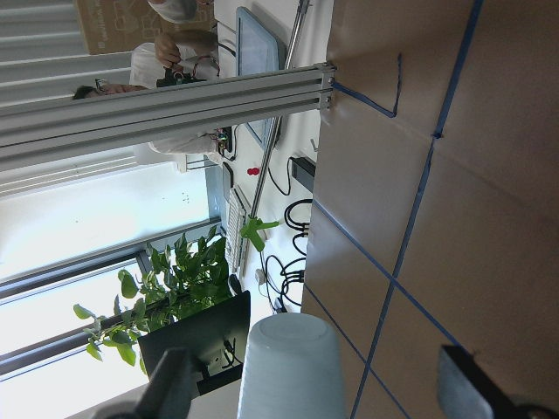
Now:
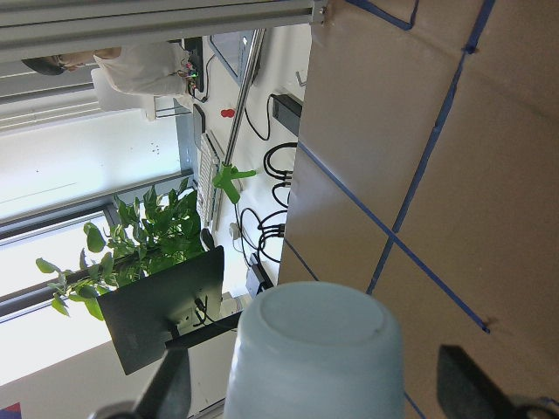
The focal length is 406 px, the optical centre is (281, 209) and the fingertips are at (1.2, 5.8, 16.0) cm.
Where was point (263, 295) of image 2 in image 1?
[262, 319]
